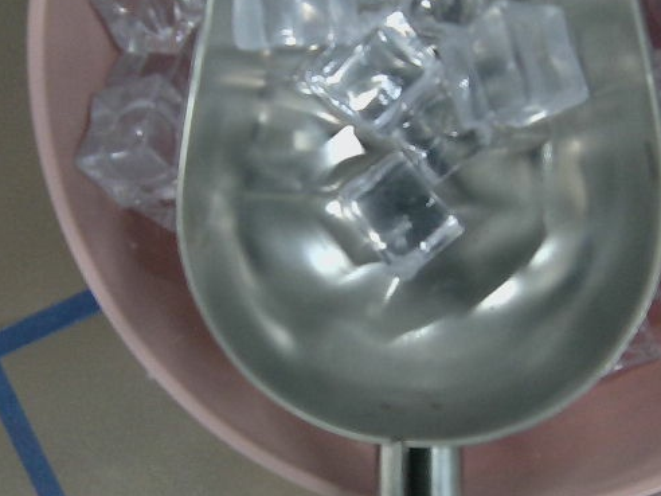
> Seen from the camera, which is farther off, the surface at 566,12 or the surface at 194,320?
surface at 194,320
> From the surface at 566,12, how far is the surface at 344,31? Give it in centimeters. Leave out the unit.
4.9
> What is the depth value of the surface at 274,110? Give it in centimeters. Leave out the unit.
14.4
